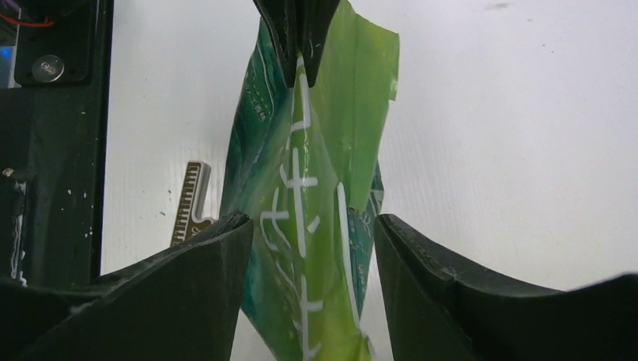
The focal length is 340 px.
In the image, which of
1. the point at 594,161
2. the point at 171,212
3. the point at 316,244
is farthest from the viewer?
the point at 594,161

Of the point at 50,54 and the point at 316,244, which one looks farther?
the point at 50,54

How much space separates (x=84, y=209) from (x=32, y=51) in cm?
17.4

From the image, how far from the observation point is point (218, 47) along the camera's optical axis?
0.357 m

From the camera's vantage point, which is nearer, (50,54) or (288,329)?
(288,329)

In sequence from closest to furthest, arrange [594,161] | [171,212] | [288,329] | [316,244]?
[316,244]
[288,329]
[171,212]
[594,161]

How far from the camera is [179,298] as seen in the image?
0.236 feet

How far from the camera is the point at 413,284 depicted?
9.0 cm

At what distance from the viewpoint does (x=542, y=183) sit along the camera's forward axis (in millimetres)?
337

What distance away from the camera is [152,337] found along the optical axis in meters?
0.060

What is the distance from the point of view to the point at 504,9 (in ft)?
1.254

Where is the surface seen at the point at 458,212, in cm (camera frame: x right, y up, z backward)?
(13.4, -3.1, -32.7)

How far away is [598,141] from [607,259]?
119mm

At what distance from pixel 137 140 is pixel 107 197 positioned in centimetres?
6.1

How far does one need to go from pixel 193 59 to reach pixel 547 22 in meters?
0.393

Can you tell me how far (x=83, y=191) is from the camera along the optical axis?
31.6cm

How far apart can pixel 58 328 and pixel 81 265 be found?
32.0 cm

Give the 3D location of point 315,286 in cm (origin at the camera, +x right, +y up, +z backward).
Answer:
(-0.1, -4.2, -13.4)

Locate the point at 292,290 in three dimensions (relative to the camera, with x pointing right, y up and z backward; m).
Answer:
(-0.011, -0.046, -0.141)

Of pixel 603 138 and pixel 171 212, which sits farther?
pixel 603 138

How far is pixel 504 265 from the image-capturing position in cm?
31.8

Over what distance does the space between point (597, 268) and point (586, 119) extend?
0.153 m

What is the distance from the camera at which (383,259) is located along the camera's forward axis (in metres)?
0.128
